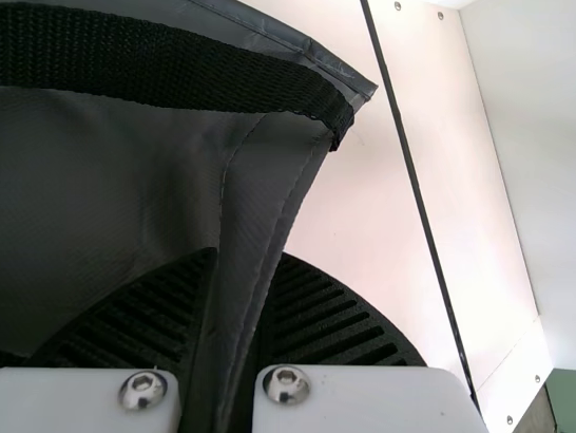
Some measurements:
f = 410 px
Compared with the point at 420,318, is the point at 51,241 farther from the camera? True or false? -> False.
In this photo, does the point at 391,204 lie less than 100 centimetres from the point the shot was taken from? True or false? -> True.
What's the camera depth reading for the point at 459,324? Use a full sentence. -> Relative to the camera, the point at 459,324 sits at a depth of 59.2 centimetres.
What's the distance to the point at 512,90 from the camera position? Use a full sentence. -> Measured from the camera, the point at 512,90 is 72.3 centimetres away.
